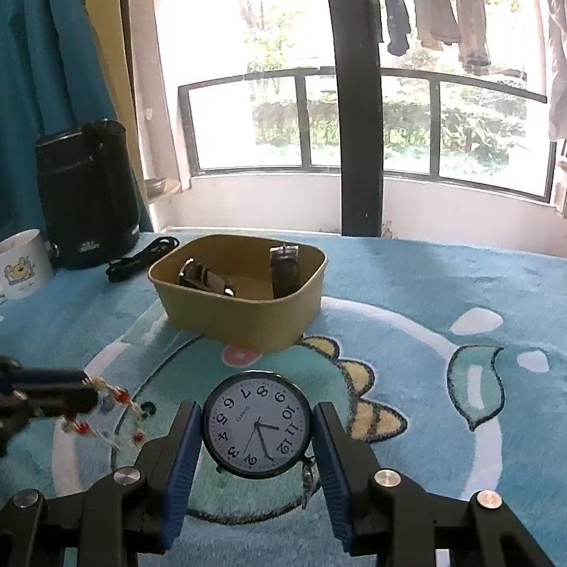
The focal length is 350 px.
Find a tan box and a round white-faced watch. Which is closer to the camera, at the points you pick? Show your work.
Tan box: at (238, 312), depth ≈ 27.2 cm
Round white-faced watch: at (256, 433), depth ≈ 11.5 cm
Depths: 11.5 < 27.2
Closer: round white-faced watch
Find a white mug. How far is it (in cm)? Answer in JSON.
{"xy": [15, 267], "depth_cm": 41.6}
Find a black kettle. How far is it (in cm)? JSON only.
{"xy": [88, 193], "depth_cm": 43.2}
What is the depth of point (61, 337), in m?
0.346
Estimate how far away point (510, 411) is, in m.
0.196
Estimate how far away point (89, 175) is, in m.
0.419
